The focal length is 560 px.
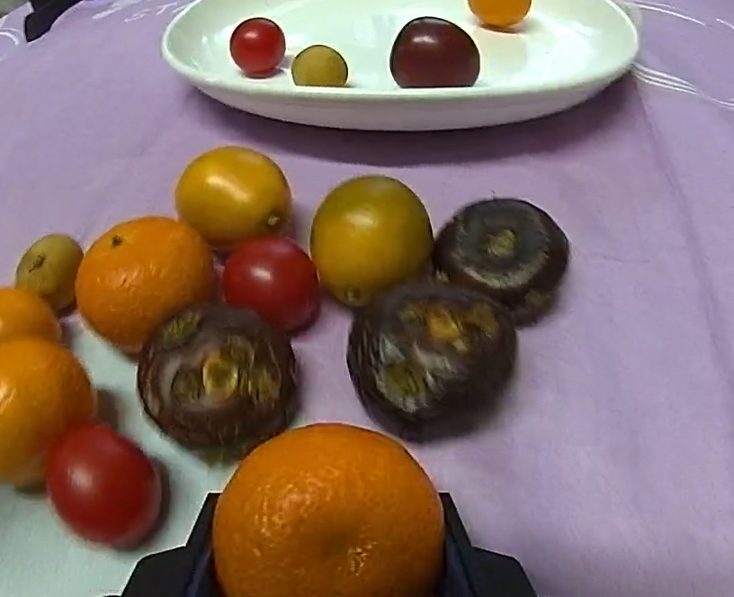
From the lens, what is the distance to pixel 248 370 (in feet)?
0.449

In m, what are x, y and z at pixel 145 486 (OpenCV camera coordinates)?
(-0.052, 0.043, 0.117)

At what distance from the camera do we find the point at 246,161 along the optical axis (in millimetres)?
174

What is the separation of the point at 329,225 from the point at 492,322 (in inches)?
2.16

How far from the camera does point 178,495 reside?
0.135m

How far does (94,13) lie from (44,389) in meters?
0.460

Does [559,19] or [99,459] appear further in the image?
[559,19]

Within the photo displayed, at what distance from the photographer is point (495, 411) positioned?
0.146 meters

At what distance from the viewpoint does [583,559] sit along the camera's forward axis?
116mm

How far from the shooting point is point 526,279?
0.510 feet

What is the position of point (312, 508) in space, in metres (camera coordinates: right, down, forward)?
(-0.009, 0.034, 0.086)

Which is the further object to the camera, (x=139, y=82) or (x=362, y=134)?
(x=139, y=82)

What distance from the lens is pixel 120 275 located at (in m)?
0.148

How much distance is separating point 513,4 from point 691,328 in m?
0.209

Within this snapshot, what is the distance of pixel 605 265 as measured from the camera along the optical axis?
179 millimetres

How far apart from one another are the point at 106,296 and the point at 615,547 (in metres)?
0.153

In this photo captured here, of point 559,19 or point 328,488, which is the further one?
point 559,19

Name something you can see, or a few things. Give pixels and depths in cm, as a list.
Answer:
- white dish [553,88]: 19.5 cm
